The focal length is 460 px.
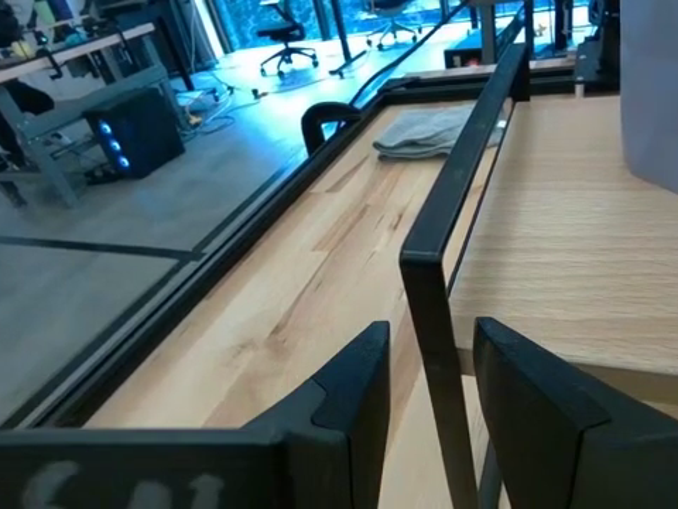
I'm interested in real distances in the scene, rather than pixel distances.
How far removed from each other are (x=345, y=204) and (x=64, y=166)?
352.4 centimetres

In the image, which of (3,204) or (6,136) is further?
(3,204)

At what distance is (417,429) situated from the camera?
274 mm

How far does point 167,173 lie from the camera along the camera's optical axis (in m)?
3.216

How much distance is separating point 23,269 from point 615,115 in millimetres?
2925

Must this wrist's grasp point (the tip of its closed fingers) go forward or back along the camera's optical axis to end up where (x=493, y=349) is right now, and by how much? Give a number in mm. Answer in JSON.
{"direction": "back", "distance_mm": 22}

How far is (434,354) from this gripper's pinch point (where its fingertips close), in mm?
21

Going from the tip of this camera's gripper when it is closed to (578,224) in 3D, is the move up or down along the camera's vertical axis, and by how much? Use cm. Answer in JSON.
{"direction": "up", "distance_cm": 3.1}

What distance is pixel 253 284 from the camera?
445mm

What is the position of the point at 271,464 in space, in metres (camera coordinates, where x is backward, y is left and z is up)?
(-0.036, 0.005, -0.017)

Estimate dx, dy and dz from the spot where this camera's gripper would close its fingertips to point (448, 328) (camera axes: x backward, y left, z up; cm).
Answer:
(-1.1, -0.7, 0.0)

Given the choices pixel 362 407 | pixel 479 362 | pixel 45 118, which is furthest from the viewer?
pixel 45 118

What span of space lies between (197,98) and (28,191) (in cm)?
139.6

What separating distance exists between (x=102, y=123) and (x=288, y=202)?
9.459 ft

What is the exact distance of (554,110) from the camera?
24.6cm

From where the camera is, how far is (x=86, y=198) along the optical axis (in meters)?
3.177

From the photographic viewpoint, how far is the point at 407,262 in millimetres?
115

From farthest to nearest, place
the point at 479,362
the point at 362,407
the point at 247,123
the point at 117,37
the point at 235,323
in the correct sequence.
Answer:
1. the point at 247,123
2. the point at 117,37
3. the point at 235,323
4. the point at 479,362
5. the point at 362,407

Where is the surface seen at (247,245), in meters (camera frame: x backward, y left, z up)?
(-0.497, 0.095, 0.009)

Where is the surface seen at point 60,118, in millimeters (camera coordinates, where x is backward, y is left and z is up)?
(-2966, 1687, 829)

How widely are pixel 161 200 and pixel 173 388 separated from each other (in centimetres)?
271.6

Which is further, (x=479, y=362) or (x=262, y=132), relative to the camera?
(x=262, y=132)

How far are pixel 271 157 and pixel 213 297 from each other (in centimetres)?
267.7

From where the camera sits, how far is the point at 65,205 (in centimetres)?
314.2

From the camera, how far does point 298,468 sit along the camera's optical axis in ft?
0.125

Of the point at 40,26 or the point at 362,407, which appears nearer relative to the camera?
the point at 362,407

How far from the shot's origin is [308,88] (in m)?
4.211
